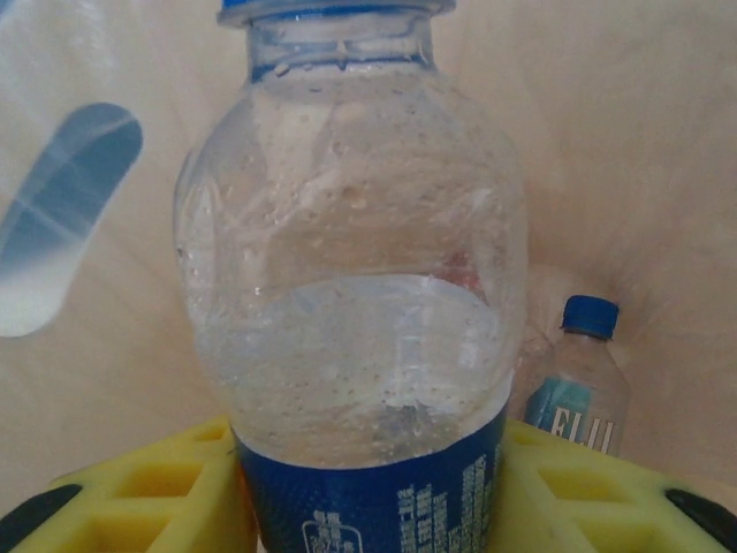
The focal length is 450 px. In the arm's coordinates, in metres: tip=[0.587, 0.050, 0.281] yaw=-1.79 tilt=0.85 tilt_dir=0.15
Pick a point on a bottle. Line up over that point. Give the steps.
Bottle: at (351, 224)
Spot straight below the gripper: (372, 438)
Gap right in the picture ≈ 0.009 m (measured parallel to the ground, though from here the point appears left of the landing spot)
Gap up in the picture ≈ 0.033 m
Picture right, in the arm's axes = (cos(yaw), sin(yaw)) = (cos(-1.79), sin(-1.79)) = (-0.217, -0.976)
Picture up, in the arm's axes = (-sin(yaw), cos(yaw)) = (0.976, -0.217)
Move = gap right · picture right + gap up · picture up = 0.009 · (-0.217, -0.976) + 0.033 · (0.976, -0.217) = (0.030, -0.016) m
New position = tip + move = (0.587, 0.050) + (0.030, -0.016) = (0.617, 0.034) m
Length of the move = √(0.030² + (-0.016)²) = 0.034 m
Lined up to begin with (within 0.02 m)? 0.034 ≥ 0.02, so no
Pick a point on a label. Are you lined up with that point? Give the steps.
Label: at (426, 504)
Spot straight below the gripper: (372, 438)
Gap right in the picture ≈ 0.018 m
Gap up in the picture ≈ -0.007 m
Picture right, in the arm's axes = (cos(yaw), sin(yaw)) = (cos(-1.79), sin(-1.79)) = (-0.217, -0.976)
Picture up, in the arm's axes = (-sin(yaw), cos(yaw)) = (0.976, -0.217)
Move = gap right · picture right + gap up · picture up = 0.018 · (-0.217, -0.976) + (-0.007) · (0.976, -0.217) = (-0.011, -0.016) m
New position = tip + move = (0.587, 0.050) + (-0.011, -0.016) = (0.576, 0.034) m
Length of the move = √((-0.011)² + (-0.016)²) = 0.019 m
Lined up (within 0.02 m)? 0.019 < 0.02, so yes
